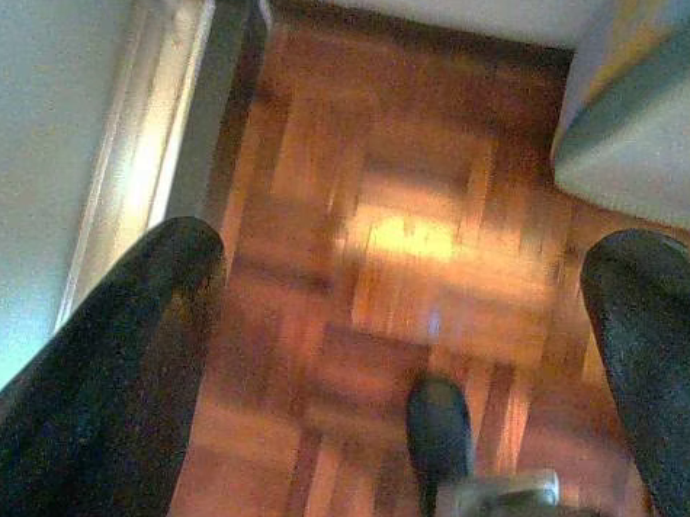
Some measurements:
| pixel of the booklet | not found |
| depth at the point at (321, 211) (inches) | 27.3 |
| the wooden floor at (387, 243) depth value (inches) | 26.9 |
